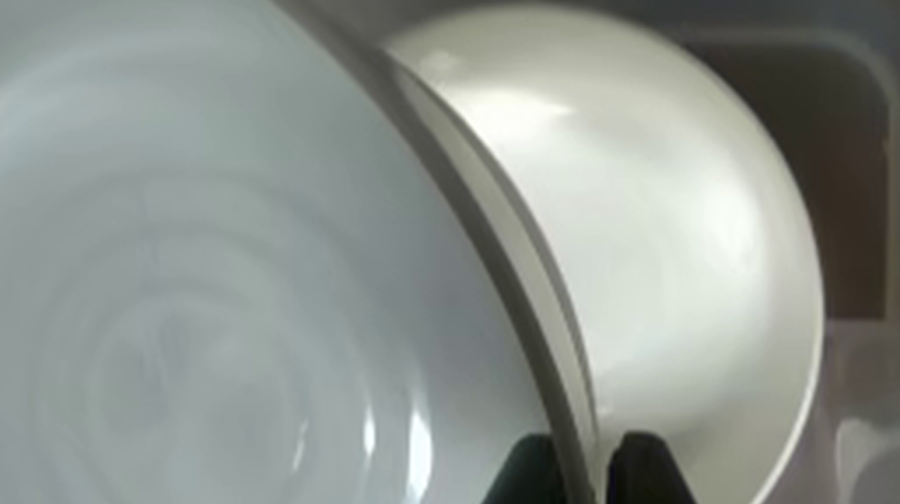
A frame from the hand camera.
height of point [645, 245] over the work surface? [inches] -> about 2.0 inches
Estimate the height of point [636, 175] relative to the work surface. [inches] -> about 2.1 inches
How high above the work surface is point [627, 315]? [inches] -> about 2.0 inches
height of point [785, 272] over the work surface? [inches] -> about 2.1 inches
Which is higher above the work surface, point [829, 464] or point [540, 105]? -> point [540, 105]
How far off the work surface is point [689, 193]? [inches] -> about 2.2 inches
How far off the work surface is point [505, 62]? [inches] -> about 2.3 inches
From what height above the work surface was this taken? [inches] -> about 10.9 inches
